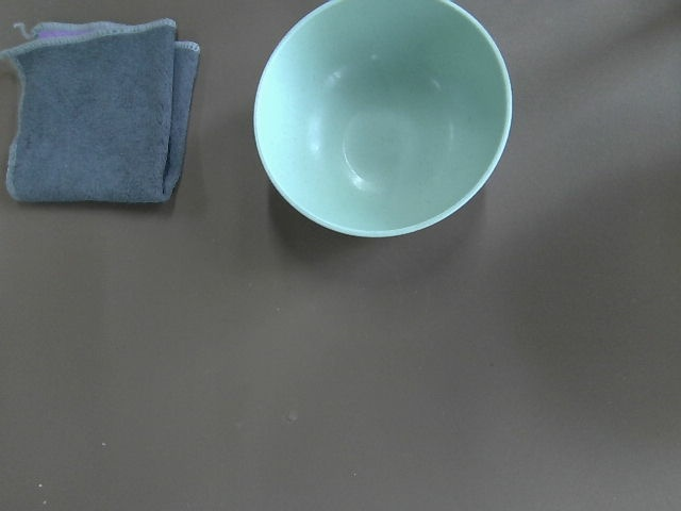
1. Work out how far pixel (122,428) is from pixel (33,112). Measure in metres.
They're about 0.23 m apart.
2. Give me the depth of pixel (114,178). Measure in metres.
Roughly 0.33 m from the viewpoint.
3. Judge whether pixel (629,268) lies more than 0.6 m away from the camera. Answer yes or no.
No.
